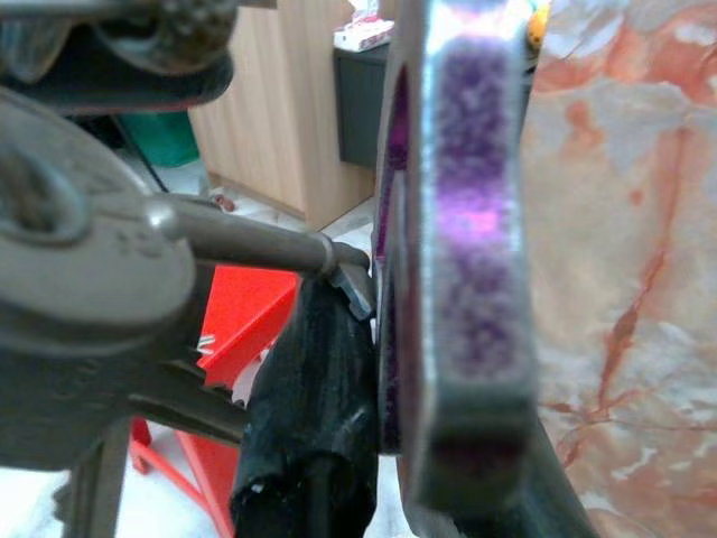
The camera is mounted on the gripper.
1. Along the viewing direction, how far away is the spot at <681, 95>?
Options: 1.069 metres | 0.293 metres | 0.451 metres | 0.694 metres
0.293 metres
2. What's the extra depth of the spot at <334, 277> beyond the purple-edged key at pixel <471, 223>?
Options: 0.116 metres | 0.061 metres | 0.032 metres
0.032 metres
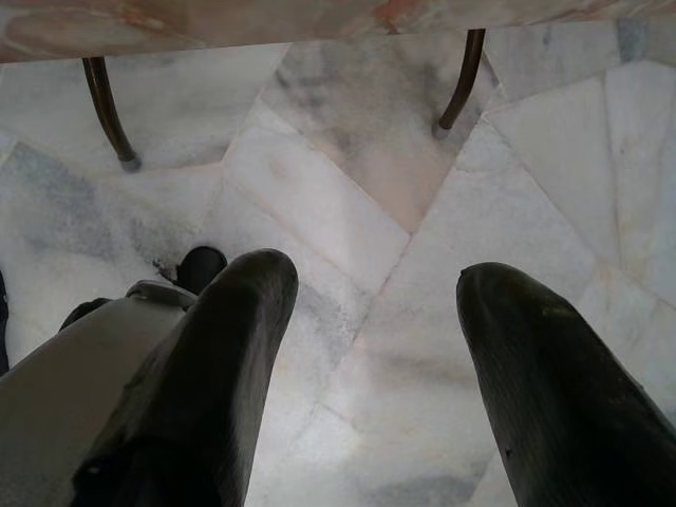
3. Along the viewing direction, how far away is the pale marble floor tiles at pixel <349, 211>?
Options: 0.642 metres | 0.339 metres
0.642 metres
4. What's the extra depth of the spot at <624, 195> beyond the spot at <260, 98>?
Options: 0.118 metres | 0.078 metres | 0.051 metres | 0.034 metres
0.118 metres
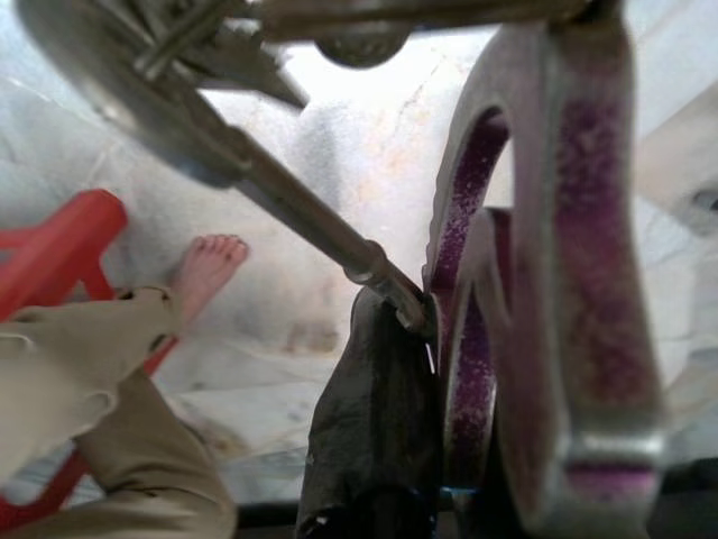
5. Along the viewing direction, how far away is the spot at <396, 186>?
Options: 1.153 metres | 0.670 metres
0.670 metres
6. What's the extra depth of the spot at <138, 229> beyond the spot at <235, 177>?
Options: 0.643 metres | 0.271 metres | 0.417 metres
0.643 metres
